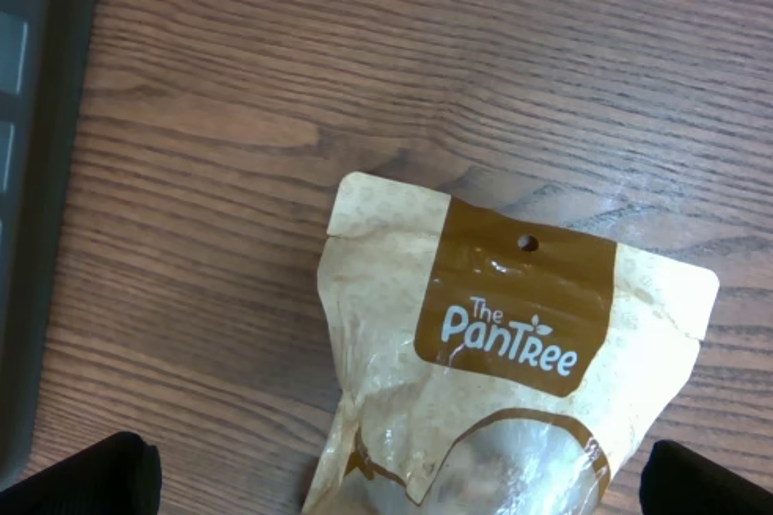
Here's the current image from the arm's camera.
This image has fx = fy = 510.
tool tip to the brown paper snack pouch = 10.1 centimeters
